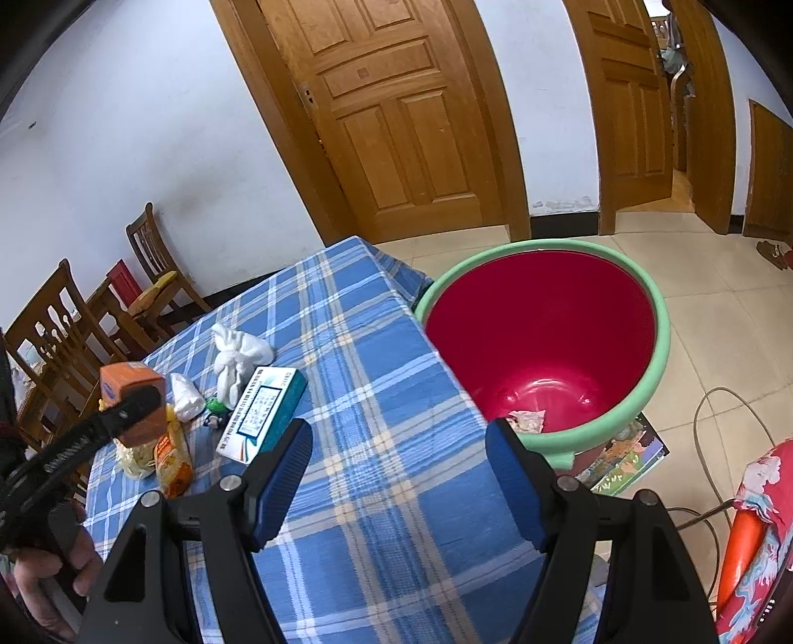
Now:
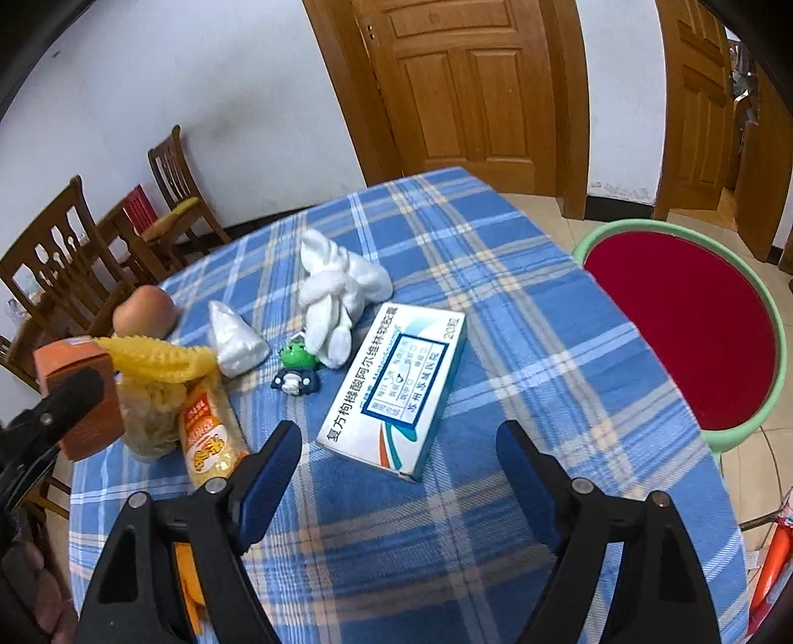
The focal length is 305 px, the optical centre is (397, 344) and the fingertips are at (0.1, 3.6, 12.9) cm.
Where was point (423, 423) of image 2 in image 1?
[261, 436]
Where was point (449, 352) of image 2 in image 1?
[281, 394]
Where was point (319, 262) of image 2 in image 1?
[223, 344]
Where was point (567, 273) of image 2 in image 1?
[391, 321]
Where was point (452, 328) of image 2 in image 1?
[286, 378]
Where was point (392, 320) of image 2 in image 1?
[259, 377]
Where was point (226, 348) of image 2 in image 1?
[178, 403]
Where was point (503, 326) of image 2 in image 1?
[331, 372]
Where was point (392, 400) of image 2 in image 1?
[250, 424]
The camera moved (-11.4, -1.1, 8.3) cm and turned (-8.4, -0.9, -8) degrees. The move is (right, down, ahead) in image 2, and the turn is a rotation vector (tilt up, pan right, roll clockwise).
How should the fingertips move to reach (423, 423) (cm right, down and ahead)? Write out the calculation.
Match in image 1: (261, 436)
Lens distortion: too large to triangulate
Depth ≈ 12.8 cm
Right of the camera = (x - centre x) · depth / focal length = (423 - 397) · 12.8 / 305 = 1.1 cm
Down from the camera = (y - centre y) · depth / focal length = (423 - 344) · 12.8 / 305 = 3.3 cm
Offset = (right, down, depth) - fingertips = (1.1, 3.3, 12.8) - (0.1, 3.6, 12.9) = (1.0, -0.3, -0.1) cm
Would closing now pinch that exact spot? yes
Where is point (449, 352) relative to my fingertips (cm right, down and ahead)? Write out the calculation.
Match in image 1: (281, 394)
Lens distortion: small
Corrected for the turn = (281, 394) rotated by (8.4, 0.9, 8) degrees = (285, 333)
Parallax in x = 285 - 449 = -164 px
Pixels from centre = 285 - 397 = -112 px
Depth = (focal length · move right - pixels from centre · move ahead) / parallax = (305 · (-11.4) - (-112) · 8.3) / (-164) = (-3477 - (-929.6)) / (-164) = -2547.4 / (-164) = 15.5 cm
Right of the camera = (x - centre x) · depth / focal length = (449 - 397) · 15.5 / 305 = 2.6 cm
Down from the camera = (y - centre y) · depth / focal length = (352 - 344) · 15.5 / 305 = 0.4 cm
Offset = (right, down, depth) - fingertips = (2.6, 0.4, 15.5) - (0.1, 3.6, 12.9) = (2.5, -3.2, 2.6) cm
Would closing now pinch that exact spot? no
